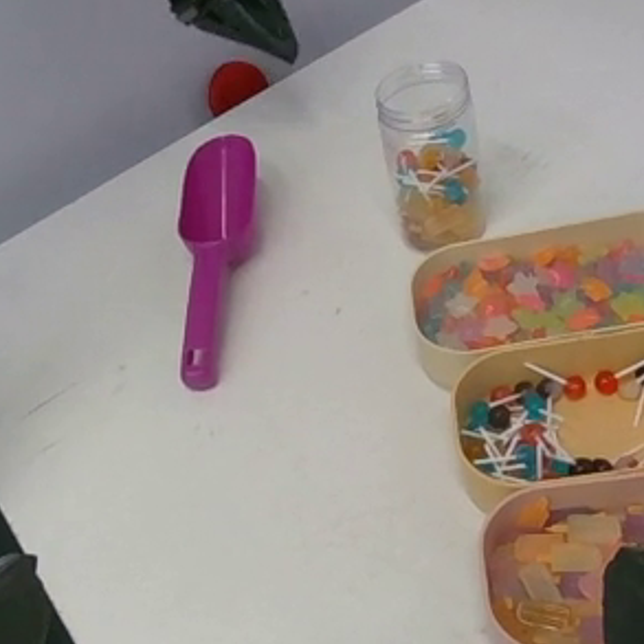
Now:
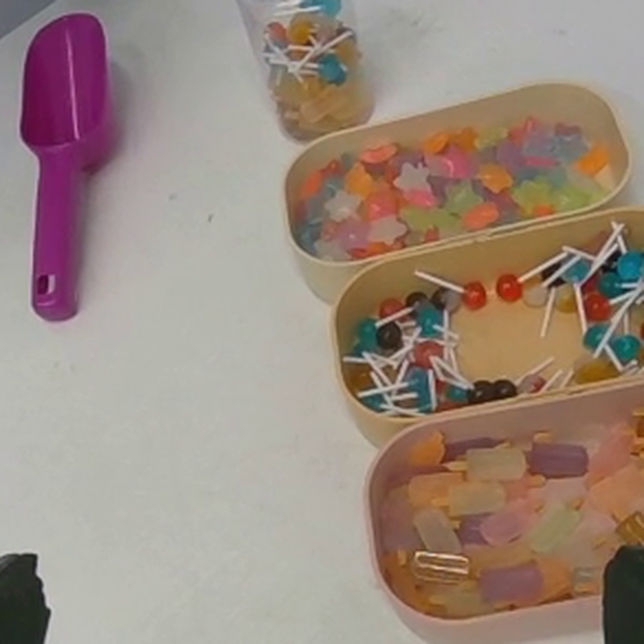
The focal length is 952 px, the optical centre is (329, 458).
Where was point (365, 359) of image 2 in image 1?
[480, 433]
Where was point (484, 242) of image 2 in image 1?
[586, 341]
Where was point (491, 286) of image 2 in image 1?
[590, 380]
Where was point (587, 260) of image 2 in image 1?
out of view
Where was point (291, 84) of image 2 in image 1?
[418, 202]
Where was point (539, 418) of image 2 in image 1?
[633, 491]
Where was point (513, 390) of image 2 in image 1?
[610, 466]
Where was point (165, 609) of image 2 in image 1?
[289, 641]
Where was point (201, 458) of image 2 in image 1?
[325, 513]
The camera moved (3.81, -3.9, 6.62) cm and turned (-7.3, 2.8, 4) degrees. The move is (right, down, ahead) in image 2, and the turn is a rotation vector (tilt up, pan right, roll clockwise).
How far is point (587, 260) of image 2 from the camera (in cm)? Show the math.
Match in image 1: out of view, so can't triangulate
Estimated depth ≈ 49.4 cm
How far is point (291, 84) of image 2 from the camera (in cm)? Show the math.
Match in image 1: (418, 202)
Lens distortion: small
With the camera's turn undone = (418, 202) rotated by (7.3, -2.8, -4) degrees = (351, 63)
Disparity in x = 351 − 291 = 60 px
Pixels from centre = 351 − 329 = 22 px
Depth = (focal length × move right − pixels from centre × move ahead) ÷ disparity = (952 × 3.81 − 22 × 6.62) ÷ 60 = (3627.12 − 145.64) ÷ 60 = 3481.48 ÷ 60 = 58.0 cm
